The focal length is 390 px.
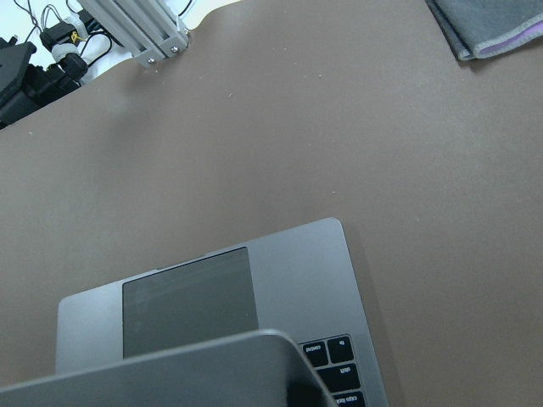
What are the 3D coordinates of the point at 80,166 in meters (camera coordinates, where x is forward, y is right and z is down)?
(0.477, -0.234, -0.043)

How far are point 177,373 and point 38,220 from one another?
1.380 feet

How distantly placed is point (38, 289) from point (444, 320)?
414 mm

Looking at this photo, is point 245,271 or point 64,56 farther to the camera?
point 64,56

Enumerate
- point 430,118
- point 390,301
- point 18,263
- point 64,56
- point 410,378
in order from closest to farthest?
1. point 410,378
2. point 390,301
3. point 430,118
4. point 18,263
5. point 64,56

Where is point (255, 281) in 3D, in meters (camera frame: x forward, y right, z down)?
(0.330, -0.014, 0.066)

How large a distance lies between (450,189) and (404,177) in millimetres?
36

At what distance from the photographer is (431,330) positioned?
0.908 ft

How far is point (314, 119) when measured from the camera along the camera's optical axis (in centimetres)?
37.1

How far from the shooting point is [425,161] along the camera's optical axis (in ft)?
1.043

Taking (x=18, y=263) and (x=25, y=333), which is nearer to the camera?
(x=25, y=333)

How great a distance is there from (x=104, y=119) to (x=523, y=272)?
1.525ft

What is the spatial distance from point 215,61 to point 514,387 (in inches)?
15.99

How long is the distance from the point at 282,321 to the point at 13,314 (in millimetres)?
326

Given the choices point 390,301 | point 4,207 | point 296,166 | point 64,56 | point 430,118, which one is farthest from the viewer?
point 64,56

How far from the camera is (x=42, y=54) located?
0.656 metres

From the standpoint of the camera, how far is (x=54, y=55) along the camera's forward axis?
0.633m

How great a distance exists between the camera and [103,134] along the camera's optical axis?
480mm

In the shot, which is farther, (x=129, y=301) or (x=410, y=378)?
(x=129, y=301)

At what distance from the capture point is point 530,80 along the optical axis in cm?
30.7

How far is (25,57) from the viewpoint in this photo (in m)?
0.581

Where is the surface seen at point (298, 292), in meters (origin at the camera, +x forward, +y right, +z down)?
(0.312, 0.020, 0.072)

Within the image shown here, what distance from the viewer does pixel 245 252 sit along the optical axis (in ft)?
1.123
